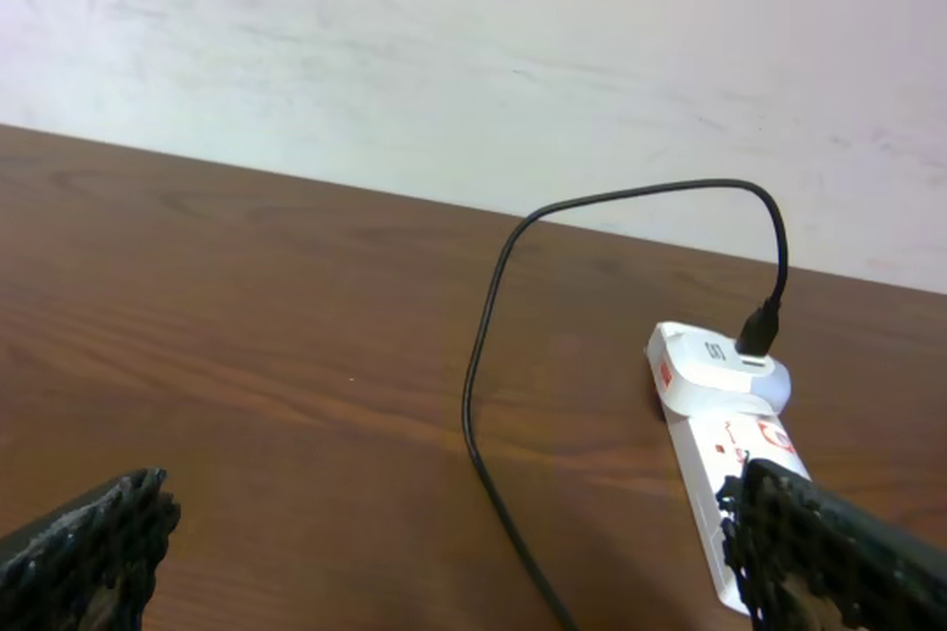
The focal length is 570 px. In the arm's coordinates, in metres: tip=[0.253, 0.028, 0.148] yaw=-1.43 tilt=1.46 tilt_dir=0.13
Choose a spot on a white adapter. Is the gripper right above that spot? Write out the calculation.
White adapter: pixel (725, 388)
Where the gripper would land: below the picture
Error right in the picture ~ 0.171 m
Error up in the picture ~ 0.189 m
Picture right, in the arm's axes = (cos(yaw), sin(yaw)) = (cos(-1.43), sin(-1.43)) = (0.140, -0.990)
Picture up, in the arm's axes = (-sin(yaw), cos(yaw)) = (0.990, 0.140)
Move = error right * picture right + error up * picture up = 0.171 * (0.140, -0.990) + 0.189 * (0.990, 0.140) = (0.211, -0.143) m
Goal = tip + move = (0.253, 0.028) + (0.211, -0.143) = (0.464, -0.115) m
Length of the move = sqrt(0.211**2 + (-0.143)**2) = 0.255 m
Lined up (within 0.02 m)? 0.255 >= 0.02, so no
